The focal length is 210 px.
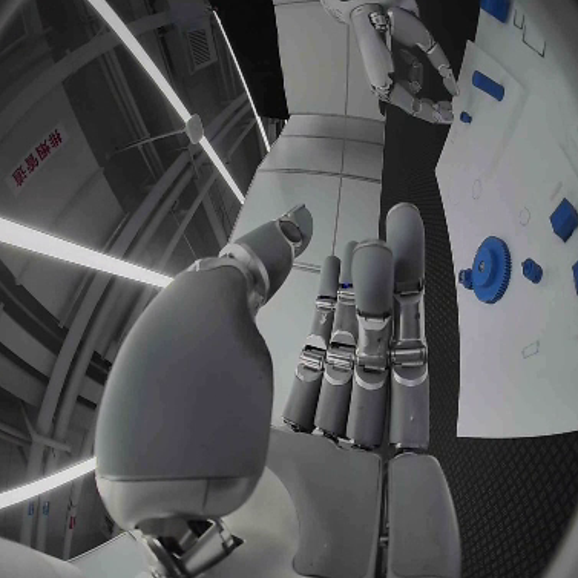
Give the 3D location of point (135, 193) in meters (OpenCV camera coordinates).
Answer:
(-1.903, -1.007, 2.088)

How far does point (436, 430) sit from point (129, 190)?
9.994 ft

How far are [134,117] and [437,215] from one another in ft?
10.49

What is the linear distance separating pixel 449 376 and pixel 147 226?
8.191 ft

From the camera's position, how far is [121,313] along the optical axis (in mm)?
1886

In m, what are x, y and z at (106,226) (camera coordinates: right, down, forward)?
(-2.040, -0.621, 1.753)

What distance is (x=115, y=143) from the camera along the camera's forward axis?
180.9 cm

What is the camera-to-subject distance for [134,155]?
6.619 ft

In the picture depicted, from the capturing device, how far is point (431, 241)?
1.201 feet

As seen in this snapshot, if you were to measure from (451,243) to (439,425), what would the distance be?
22.9 centimetres

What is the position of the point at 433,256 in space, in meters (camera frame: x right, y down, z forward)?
(0.283, -0.055, 0.355)

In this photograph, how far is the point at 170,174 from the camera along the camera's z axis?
2.04 m

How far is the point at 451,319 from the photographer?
26.3 centimetres

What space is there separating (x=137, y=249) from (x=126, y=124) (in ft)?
4.87

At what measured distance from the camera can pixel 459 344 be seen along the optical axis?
9.14 inches

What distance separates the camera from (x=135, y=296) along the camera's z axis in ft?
6.67

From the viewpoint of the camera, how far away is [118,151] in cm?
182.1
